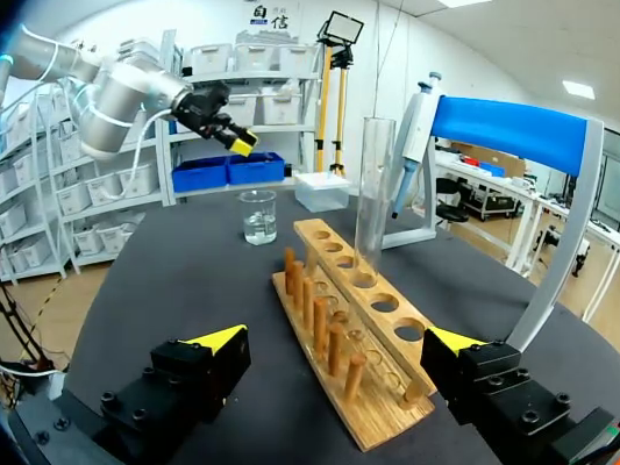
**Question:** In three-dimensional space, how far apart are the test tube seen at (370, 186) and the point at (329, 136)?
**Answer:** approximately 238 cm

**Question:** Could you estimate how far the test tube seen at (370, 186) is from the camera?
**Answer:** approximately 16 cm

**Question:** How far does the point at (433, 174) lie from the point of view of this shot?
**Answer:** approximately 39 cm

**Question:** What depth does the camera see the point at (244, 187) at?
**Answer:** approximately 174 cm

